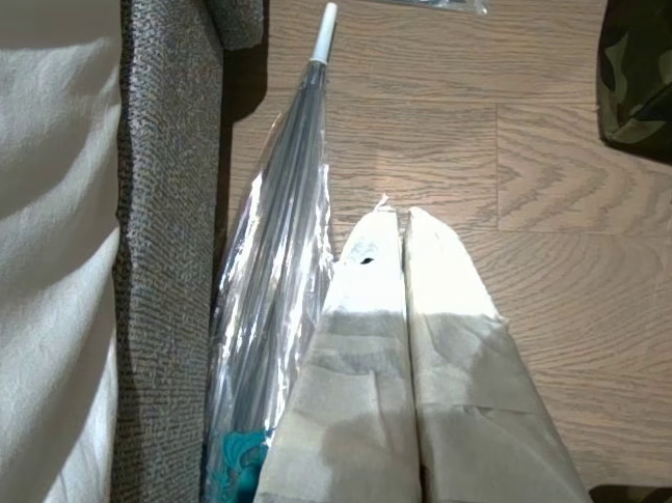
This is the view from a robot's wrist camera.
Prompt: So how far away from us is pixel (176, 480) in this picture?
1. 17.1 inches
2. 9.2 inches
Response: 1

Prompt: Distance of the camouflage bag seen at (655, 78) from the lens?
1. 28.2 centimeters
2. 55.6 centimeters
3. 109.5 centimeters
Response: 2

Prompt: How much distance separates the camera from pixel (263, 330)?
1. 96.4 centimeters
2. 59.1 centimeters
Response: 2

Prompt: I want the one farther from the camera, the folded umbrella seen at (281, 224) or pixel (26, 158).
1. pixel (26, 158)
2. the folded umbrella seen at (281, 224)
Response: 2

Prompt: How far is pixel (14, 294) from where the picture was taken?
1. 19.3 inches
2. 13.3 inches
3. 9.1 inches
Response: 3

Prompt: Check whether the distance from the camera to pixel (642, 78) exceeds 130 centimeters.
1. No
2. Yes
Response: 1

